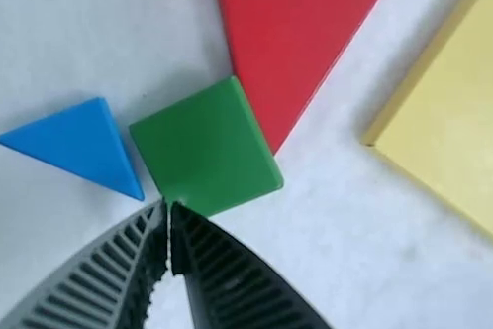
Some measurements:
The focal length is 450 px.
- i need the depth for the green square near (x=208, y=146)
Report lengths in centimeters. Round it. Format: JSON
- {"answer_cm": 13}
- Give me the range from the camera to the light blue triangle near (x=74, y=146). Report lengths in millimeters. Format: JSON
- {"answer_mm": 128}
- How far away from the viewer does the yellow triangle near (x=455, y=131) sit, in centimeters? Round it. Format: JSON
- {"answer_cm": 13}
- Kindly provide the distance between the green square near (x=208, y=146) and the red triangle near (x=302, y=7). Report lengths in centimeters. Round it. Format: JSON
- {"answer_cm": 5}
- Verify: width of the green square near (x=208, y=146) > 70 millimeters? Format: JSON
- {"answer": false}
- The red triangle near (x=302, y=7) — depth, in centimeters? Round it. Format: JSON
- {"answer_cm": 13}
